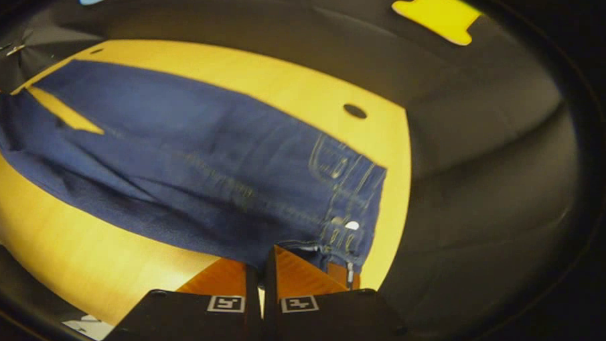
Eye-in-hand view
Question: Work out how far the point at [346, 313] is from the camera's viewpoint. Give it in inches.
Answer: Roughly 2.3 in from the viewpoint.

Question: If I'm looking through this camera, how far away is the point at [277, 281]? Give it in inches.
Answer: Its depth is about 3.6 in.

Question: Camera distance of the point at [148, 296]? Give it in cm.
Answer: 4.9 cm.

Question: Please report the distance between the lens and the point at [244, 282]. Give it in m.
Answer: 0.088 m, roughly.

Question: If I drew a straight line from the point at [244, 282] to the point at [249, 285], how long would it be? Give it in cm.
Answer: I get 0.4 cm.

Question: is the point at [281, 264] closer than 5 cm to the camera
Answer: no

